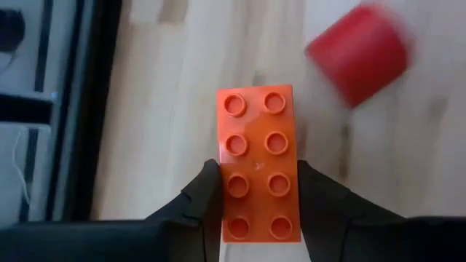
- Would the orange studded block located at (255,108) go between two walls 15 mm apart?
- Nope.
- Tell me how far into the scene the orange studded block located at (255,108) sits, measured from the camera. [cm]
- 10 cm.
